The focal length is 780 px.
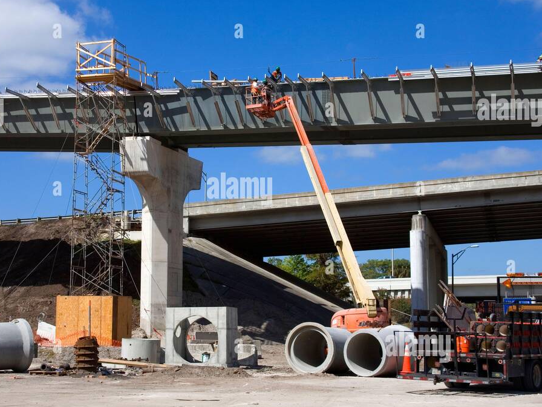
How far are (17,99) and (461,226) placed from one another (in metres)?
32.5

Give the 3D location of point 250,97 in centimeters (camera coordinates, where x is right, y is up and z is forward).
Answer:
(-104, 524, 3878)

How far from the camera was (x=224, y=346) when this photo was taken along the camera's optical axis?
3028 centimetres

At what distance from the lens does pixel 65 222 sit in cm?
5769

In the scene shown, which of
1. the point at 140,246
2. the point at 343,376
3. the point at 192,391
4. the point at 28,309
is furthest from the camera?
the point at 140,246

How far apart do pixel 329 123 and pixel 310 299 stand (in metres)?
24.8

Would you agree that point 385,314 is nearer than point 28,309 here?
Yes

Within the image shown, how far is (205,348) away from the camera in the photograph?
3722cm

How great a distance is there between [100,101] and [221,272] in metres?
18.4

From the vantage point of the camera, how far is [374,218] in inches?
2155

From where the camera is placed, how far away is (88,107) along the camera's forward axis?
41.1 metres

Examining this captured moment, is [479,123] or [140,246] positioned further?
[140,246]

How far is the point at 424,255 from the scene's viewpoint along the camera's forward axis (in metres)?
50.8

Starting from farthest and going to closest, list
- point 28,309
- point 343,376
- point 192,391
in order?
point 28,309 > point 343,376 > point 192,391

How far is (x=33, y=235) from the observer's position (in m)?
56.0

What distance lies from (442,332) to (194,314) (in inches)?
489

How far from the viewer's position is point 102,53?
40.4 metres

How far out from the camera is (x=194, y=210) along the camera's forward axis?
57.8m

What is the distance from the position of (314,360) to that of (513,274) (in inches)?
337

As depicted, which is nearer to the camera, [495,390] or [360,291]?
[495,390]

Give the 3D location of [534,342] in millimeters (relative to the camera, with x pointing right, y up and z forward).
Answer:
(7423, -3918, 22221)

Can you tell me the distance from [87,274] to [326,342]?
1785 cm

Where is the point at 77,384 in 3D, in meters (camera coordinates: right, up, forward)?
(-5.89, -5.50, 23.44)
